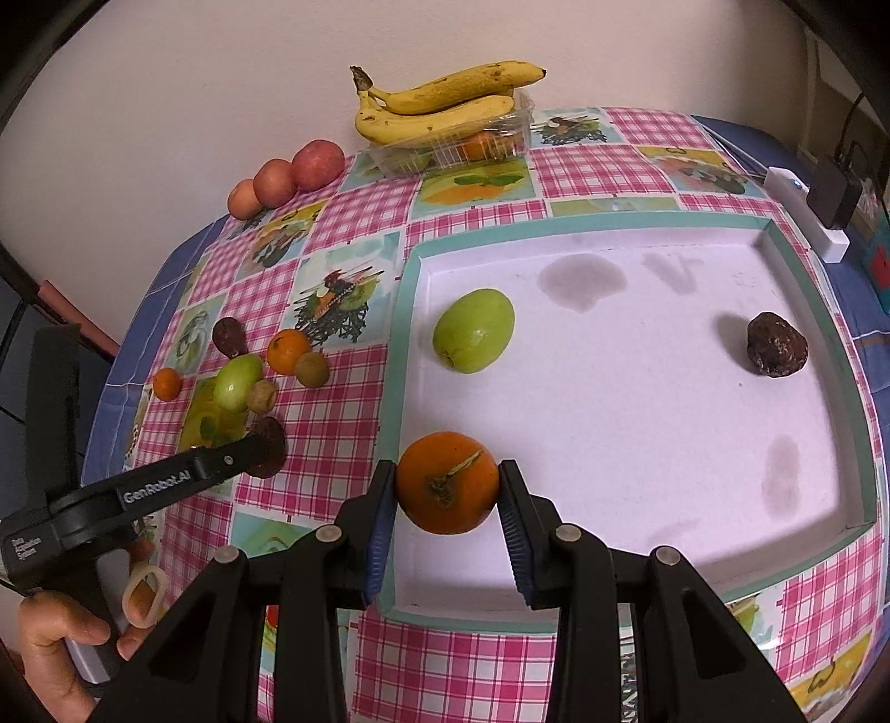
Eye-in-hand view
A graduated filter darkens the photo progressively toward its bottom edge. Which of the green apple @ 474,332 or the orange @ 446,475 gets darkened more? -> the orange
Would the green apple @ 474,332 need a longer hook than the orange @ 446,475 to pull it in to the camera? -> yes
